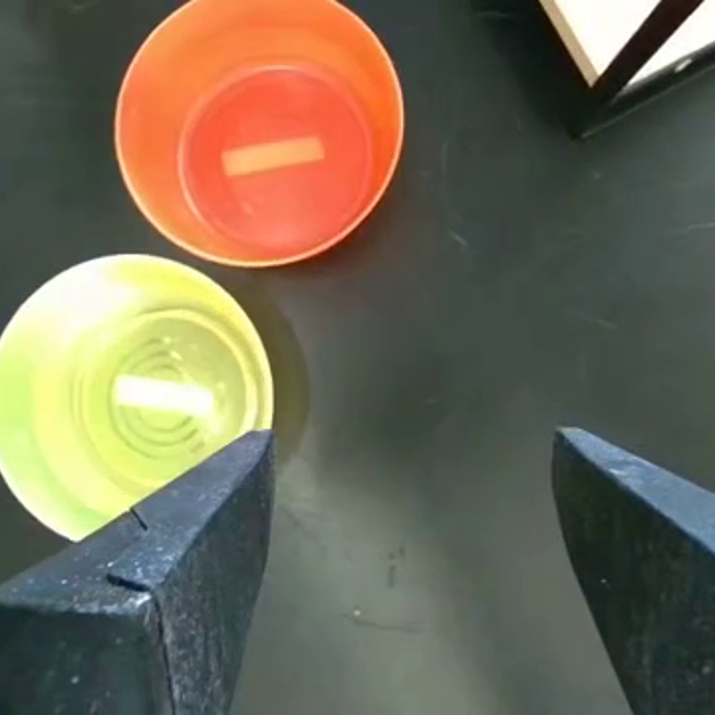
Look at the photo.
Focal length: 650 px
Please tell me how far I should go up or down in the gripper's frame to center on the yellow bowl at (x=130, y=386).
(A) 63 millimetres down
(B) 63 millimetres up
A

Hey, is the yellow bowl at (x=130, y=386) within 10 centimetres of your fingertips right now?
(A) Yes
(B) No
B

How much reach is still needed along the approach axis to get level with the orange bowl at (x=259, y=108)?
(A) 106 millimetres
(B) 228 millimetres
B

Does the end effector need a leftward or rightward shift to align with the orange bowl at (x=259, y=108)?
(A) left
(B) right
A

